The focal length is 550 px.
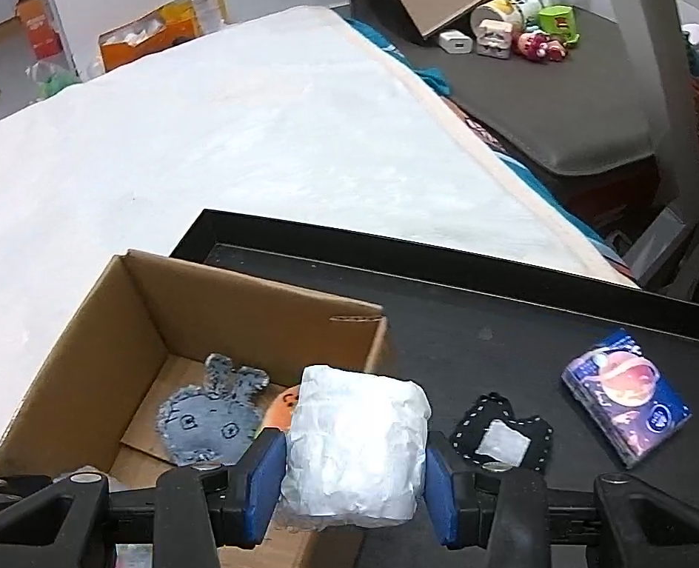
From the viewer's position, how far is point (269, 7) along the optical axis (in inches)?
59.14

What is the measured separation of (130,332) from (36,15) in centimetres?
202.4

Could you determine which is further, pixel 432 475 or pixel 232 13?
pixel 232 13

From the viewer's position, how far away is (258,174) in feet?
1.53

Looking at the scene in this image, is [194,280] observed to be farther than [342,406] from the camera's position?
Yes

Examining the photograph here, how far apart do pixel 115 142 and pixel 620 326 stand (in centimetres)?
49.9

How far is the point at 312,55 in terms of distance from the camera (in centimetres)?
60.2

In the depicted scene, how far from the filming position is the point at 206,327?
29.6 cm

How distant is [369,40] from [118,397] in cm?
51.2

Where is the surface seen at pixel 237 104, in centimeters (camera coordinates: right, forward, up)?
(-11.7, 55.0, 18.9)

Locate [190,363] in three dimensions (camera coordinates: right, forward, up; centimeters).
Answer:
(-9.9, 33.1, -4.9)

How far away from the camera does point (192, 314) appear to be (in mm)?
290

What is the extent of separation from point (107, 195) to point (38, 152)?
0.531 ft

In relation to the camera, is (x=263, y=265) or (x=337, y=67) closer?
(x=263, y=265)

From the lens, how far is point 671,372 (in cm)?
30.8

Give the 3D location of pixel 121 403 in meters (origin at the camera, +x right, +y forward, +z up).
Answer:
(-0.132, 0.295, -0.068)

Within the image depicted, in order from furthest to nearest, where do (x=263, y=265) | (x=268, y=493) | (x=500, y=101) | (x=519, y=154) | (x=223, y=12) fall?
(x=223, y=12) → (x=500, y=101) → (x=519, y=154) → (x=263, y=265) → (x=268, y=493)

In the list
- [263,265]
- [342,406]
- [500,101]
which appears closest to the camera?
[342,406]

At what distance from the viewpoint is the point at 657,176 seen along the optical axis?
0.57m

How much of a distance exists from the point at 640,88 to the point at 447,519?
46.1 cm

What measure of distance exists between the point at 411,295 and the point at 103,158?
355mm

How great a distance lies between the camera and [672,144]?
460 millimetres

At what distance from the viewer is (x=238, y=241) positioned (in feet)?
1.32
